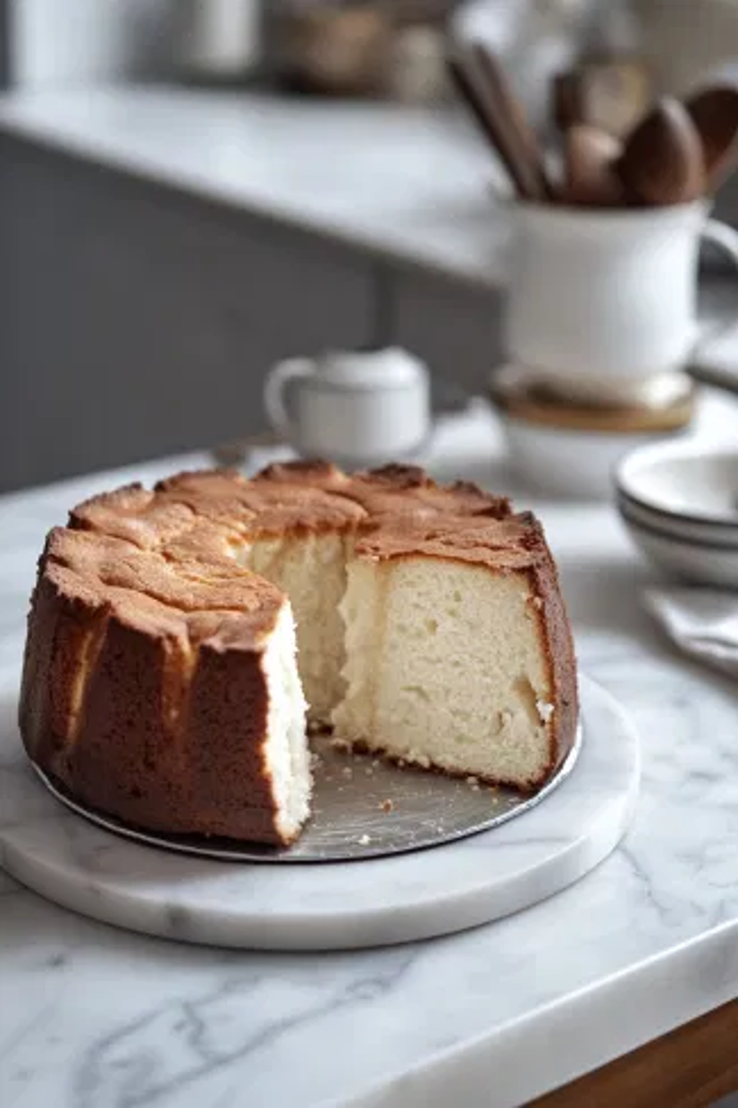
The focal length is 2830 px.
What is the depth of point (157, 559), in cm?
127.9
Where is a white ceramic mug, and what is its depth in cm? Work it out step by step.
Position in the image: (350, 405)
Edges: (264, 400), (430, 412)
Apparent size = √((430 - 264)² + (412 - 400)²) = 166 px
Real size ≈ 9.8 cm
Distance from the camera = focal length × real size / apparent size = 2830 × 9.8 / 166 = 167.1 cm
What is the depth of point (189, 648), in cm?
119.7
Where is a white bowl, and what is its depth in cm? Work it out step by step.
Position in the image: (568, 457)
Edges: (509, 452), (671, 437)
Apparent size = √((671 - 509)² + (452 - 437)²) = 163 px
Real size ≈ 9.3 cm
Distance from the camera = focal length × real size / apparent size = 2830 × 9.3 / 163 = 161.5 cm
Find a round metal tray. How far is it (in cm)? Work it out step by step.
Position in the image: (357, 809)
Edges: (66, 804), (562, 782)
Apparent size = √((562 - 66)² + (804 - 782)²) = 496 px
Real size ≈ 21.8 cm
Distance from the camera = focal length × real size / apparent size = 2830 × 21.8 / 496 = 124.4 cm
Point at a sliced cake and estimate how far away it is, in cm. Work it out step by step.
Position in the image: (230, 645)
Edges: (26, 668), (562, 618)
Apparent size = √((562 - 26)² + (668 - 618)²) = 538 px
Real size ≈ 24.1 cm
Distance from the camera = focal length × real size / apparent size = 2830 × 24.1 / 538 = 126.8 cm
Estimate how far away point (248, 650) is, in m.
1.190
